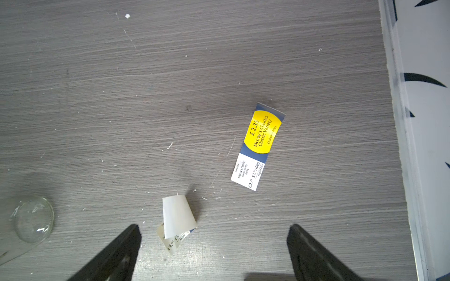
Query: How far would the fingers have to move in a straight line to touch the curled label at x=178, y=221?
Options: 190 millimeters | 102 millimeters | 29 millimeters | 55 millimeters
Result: 102 millimeters
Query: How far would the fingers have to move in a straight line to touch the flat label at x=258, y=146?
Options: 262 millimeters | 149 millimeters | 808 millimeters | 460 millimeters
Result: 149 millimeters
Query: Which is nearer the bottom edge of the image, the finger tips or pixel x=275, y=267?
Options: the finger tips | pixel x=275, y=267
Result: pixel x=275, y=267
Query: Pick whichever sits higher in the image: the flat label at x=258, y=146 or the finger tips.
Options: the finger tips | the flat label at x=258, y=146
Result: the flat label at x=258, y=146
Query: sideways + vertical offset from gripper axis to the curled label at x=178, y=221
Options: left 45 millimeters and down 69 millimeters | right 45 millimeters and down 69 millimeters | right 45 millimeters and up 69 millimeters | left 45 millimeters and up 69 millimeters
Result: left 45 millimeters and down 69 millimeters
